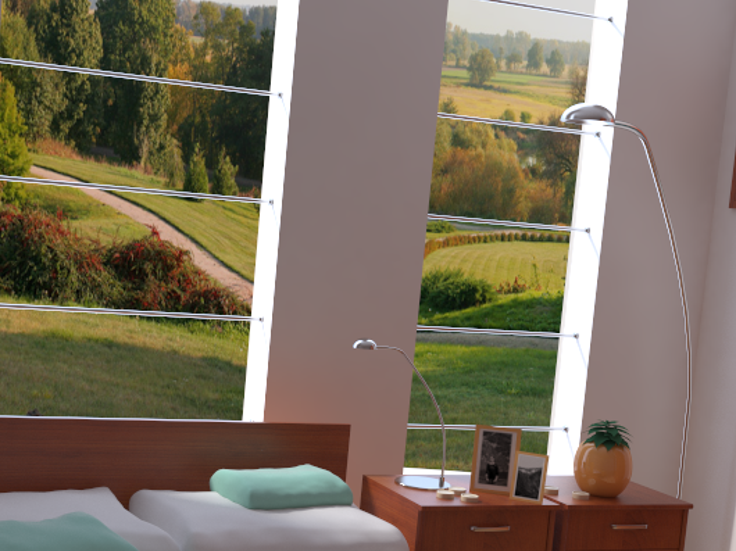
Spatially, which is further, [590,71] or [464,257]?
[464,257]

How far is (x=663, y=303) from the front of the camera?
448cm

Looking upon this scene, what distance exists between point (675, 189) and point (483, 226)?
70.4 inches

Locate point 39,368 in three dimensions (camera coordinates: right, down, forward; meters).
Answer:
(-1.52, 0.43, 5.61)

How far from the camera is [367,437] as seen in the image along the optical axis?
4.02m

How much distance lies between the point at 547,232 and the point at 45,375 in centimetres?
255

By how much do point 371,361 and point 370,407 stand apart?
0.50 feet

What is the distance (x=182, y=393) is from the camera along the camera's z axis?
5885 millimetres

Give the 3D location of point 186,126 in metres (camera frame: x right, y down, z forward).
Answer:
(-0.86, -0.70, 5.81)

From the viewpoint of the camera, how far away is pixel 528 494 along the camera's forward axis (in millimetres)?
3493

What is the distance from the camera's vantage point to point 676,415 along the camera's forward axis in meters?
4.54

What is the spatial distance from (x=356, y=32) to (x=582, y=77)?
99.9 inches

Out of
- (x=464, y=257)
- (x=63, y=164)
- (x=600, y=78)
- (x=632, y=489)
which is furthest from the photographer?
(x=464, y=257)

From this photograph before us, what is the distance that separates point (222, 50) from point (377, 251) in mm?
2221

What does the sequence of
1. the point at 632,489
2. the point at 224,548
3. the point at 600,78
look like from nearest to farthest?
the point at 224,548 → the point at 632,489 → the point at 600,78

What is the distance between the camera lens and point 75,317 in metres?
5.67

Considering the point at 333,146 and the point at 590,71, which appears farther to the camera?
the point at 590,71

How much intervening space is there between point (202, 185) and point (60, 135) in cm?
71

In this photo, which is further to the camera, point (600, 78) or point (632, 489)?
point (600, 78)

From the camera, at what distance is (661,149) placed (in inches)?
174

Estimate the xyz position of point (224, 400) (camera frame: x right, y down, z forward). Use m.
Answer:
(-0.70, 0.61, 5.95)

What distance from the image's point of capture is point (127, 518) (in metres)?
3.04

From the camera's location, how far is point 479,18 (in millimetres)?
6113
